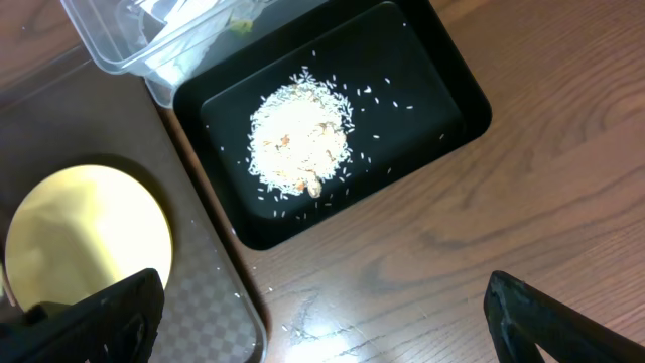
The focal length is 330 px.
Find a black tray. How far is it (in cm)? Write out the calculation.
Location: (377, 40)
Endpoints: (208, 174), (451, 43)
Size in pixels = √((451 − 208)² + (174 − 43)²) = 276 px
Actual size ≈ 27.7 cm
Depth = focal length × actual size / size in pixels = 330 × 27.7 / 276 = 33.1 cm
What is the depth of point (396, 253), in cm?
34.2
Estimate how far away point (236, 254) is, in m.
0.354
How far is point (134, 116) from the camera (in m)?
0.366
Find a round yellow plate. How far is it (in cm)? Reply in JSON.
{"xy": [88, 236], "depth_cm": 36.2}
